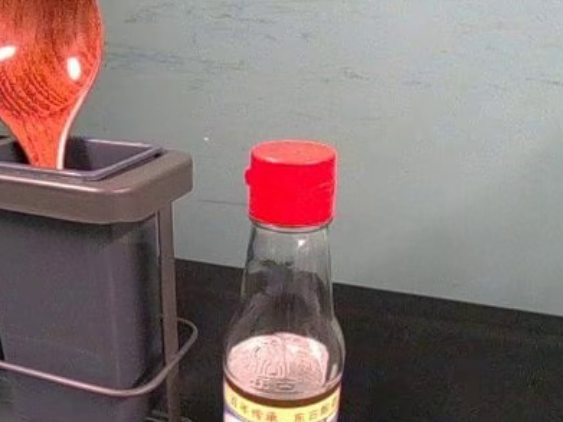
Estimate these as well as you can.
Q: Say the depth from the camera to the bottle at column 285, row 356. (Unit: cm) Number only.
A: 19.5
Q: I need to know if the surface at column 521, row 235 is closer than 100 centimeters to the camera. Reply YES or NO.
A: YES
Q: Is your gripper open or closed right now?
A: I can't tell, because no part of the gripper is visible in this picture.
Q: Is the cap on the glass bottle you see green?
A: No, the cap is red.
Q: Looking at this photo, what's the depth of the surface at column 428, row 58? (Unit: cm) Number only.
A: 69.8
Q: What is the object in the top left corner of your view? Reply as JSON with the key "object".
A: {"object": "wooden spoon"}
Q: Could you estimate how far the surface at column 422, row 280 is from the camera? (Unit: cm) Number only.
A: 79.3
